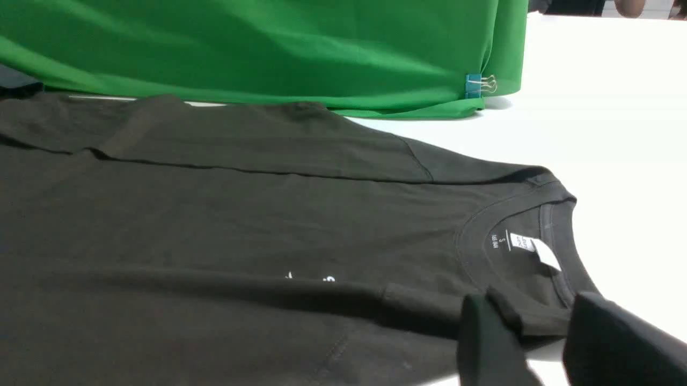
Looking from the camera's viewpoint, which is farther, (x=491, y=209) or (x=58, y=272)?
(x=491, y=209)

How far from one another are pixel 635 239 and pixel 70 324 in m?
0.44

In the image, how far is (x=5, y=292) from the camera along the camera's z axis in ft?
1.15

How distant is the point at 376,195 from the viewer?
1.551 feet

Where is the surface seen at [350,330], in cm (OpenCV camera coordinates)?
(-0.2, 8.5, 32.3)

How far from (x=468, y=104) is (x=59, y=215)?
1.627ft

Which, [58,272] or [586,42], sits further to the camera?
[586,42]

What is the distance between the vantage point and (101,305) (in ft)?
1.12

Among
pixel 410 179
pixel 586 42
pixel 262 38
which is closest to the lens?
pixel 410 179

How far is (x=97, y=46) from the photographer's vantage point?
2.158 ft

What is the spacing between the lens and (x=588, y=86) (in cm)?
74.5

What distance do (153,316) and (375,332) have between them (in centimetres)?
15.1

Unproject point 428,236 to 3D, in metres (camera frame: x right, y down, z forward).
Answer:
(0.064, 0.030, 0.417)

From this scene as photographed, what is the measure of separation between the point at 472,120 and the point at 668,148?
0.738 ft

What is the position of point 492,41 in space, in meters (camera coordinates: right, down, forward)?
(0.186, -0.216, 0.654)

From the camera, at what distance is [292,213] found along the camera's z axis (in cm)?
44.0

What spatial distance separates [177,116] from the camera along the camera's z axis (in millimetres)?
619

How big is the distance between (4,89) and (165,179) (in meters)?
0.34

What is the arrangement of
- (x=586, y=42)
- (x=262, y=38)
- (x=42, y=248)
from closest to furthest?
(x=42, y=248), (x=262, y=38), (x=586, y=42)

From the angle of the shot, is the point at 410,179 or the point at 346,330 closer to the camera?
the point at 346,330

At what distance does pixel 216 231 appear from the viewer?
411mm

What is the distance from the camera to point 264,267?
373 mm
